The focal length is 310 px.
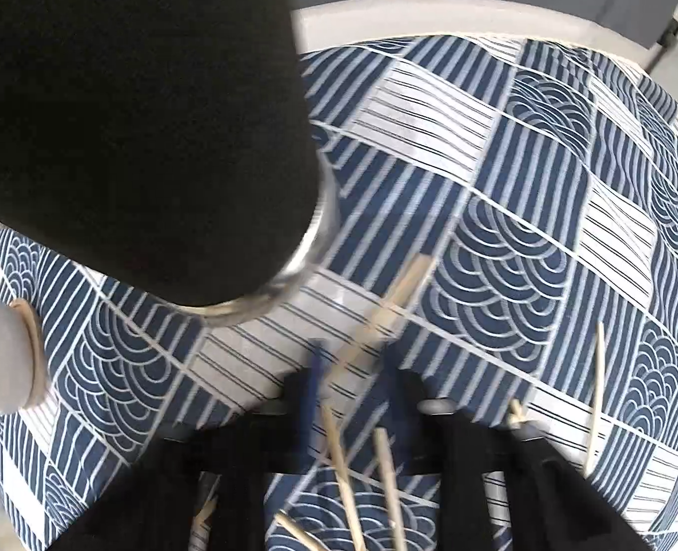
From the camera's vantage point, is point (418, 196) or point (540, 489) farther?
point (418, 196)

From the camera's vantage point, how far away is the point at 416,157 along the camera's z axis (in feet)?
0.468

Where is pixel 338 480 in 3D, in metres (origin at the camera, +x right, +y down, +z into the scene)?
(-0.001, 0.086, 0.108)

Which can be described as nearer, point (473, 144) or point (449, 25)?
point (473, 144)

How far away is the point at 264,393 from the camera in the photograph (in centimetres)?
11.9

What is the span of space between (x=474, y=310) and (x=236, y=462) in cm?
10.9

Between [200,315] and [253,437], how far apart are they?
2.74 inches

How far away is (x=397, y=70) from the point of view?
15.9 centimetres

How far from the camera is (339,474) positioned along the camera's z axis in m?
0.109

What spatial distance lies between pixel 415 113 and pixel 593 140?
138 mm

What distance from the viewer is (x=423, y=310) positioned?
4.92 inches

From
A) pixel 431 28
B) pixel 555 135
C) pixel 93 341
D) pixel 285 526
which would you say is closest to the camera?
pixel 285 526

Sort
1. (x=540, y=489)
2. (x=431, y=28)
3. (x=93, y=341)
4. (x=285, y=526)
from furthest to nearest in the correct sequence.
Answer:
(x=431, y=28) > (x=93, y=341) > (x=285, y=526) > (x=540, y=489)

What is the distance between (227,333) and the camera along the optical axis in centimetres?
12.5

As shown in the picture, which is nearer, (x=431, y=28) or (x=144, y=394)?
(x=144, y=394)

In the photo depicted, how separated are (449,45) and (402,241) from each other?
165 mm

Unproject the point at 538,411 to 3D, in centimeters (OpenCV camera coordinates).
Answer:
(9.2, 6.4, 11.1)

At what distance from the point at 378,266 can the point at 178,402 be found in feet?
0.359

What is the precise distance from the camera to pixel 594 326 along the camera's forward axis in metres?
0.118

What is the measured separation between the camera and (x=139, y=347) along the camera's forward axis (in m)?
0.124

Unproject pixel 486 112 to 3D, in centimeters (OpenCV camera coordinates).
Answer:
(8.8, -9.8, 15.0)

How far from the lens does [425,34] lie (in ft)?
0.557
